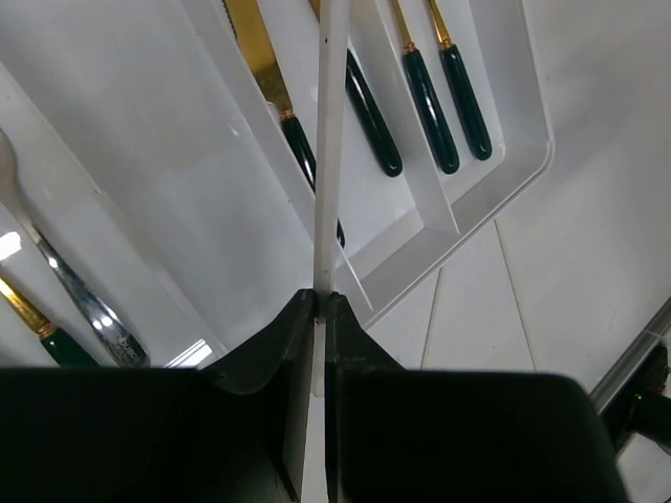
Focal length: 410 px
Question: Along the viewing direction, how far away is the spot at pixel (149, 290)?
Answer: 20.6 centimeters

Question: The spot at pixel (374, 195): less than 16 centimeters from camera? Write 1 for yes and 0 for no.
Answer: 0

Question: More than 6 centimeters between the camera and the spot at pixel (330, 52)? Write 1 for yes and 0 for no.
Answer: 1

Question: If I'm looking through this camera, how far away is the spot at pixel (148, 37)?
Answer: 18.2 centimeters

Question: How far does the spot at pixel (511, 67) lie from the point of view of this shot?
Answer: 28.3 centimeters

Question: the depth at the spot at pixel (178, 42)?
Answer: 18.9 centimeters

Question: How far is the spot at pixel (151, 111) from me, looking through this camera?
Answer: 18.8 centimeters

